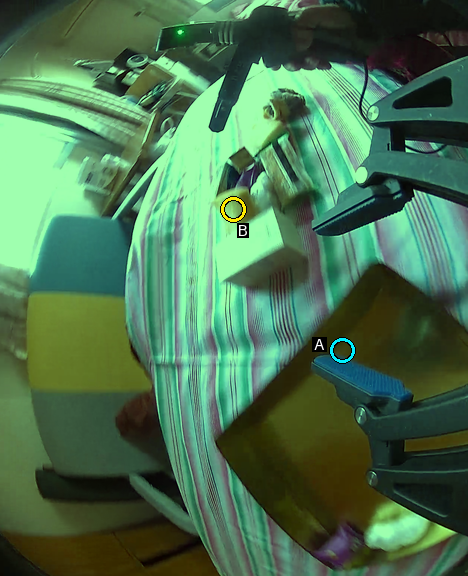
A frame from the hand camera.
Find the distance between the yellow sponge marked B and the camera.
It's 10.6 inches away.
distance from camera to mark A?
The camera is 8.3 inches from mark A.
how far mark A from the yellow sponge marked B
Best guess: 8.0 inches.
